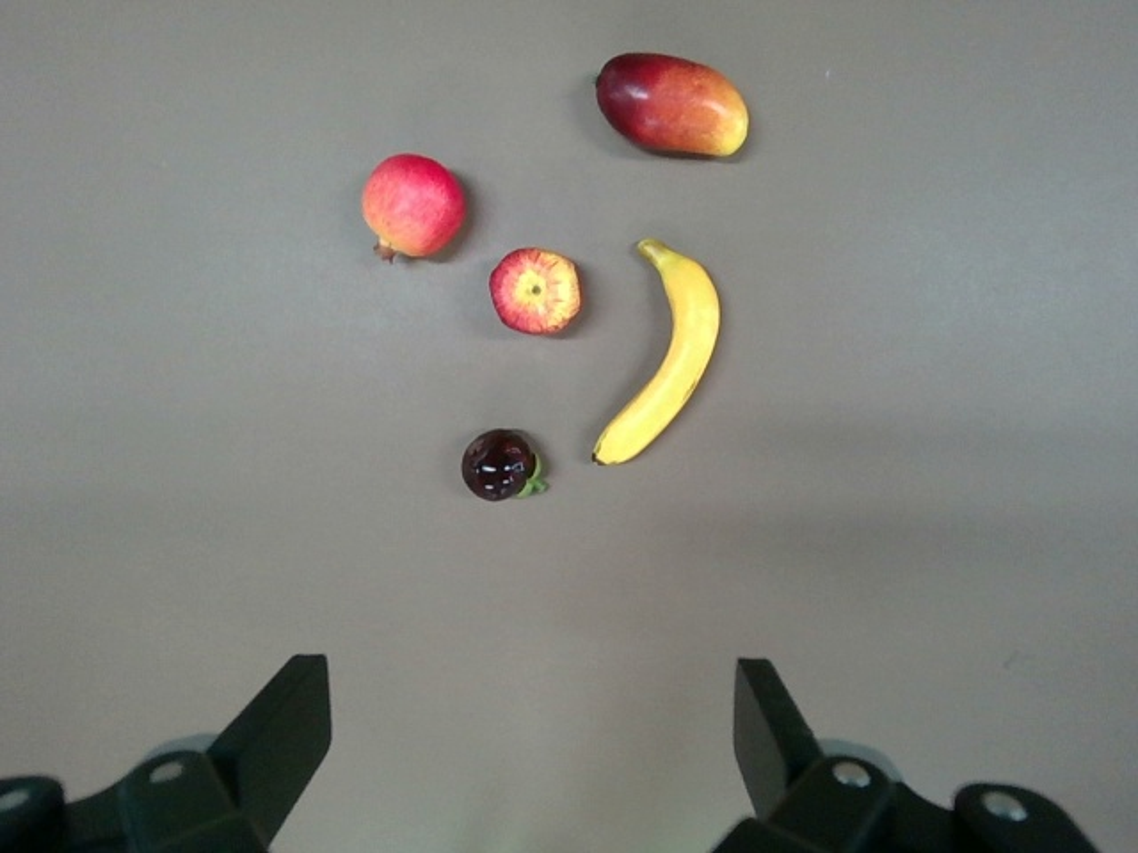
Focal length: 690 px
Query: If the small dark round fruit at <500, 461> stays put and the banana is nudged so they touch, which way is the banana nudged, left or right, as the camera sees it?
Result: left
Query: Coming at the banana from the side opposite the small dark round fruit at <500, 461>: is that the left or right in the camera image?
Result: right
